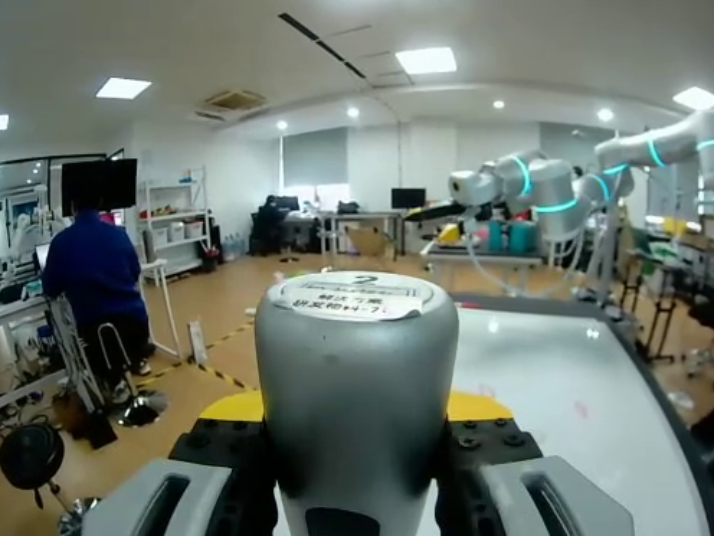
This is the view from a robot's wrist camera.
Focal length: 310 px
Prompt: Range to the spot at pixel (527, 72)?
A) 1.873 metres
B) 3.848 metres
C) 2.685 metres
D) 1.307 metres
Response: C) 2.685 metres

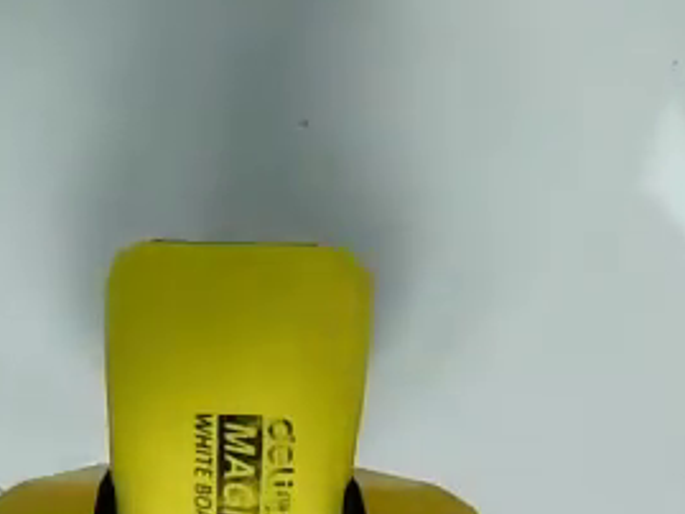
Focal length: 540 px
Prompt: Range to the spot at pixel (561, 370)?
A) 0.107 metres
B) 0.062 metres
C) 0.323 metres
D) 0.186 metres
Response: D) 0.186 metres

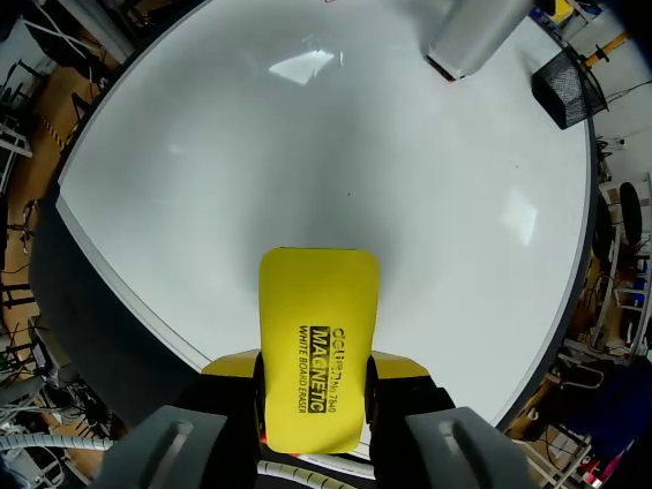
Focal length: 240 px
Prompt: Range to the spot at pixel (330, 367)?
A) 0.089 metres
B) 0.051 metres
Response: A) 0.089 metres

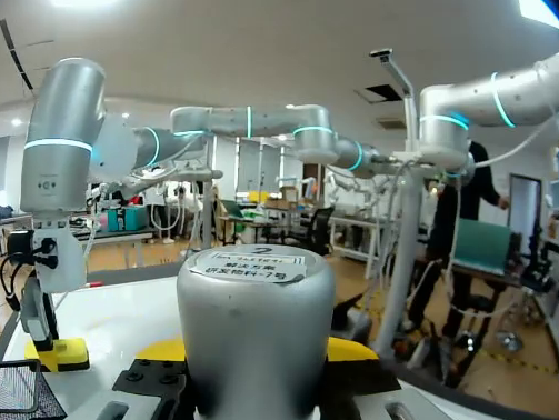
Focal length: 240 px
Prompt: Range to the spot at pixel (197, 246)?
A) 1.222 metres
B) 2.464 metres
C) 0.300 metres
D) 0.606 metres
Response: B) 2.464 metres

